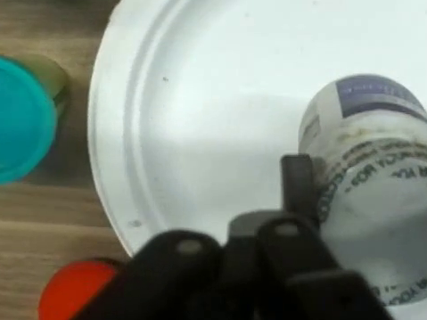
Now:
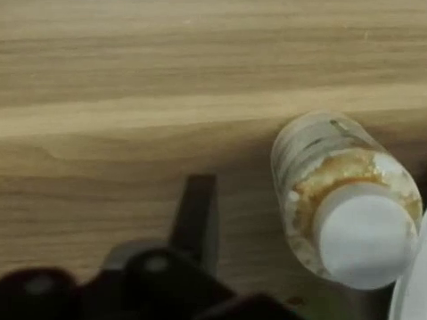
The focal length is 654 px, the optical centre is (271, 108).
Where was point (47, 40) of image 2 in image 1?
out of view
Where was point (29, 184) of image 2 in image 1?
out of view
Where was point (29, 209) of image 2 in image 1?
out of view
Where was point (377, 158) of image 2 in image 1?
out of view
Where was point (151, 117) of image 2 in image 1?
out of view
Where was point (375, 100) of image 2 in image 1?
out of view
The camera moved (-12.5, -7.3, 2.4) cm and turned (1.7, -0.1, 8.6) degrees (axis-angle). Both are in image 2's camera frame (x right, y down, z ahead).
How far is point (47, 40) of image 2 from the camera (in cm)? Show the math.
In image 1: out of view, so can't triangulate
Estimated depth: about 25.4 cm
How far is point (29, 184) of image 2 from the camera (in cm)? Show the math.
In image 1: out of view, so can't triangulate
Estimated depth: about 26.2 cm
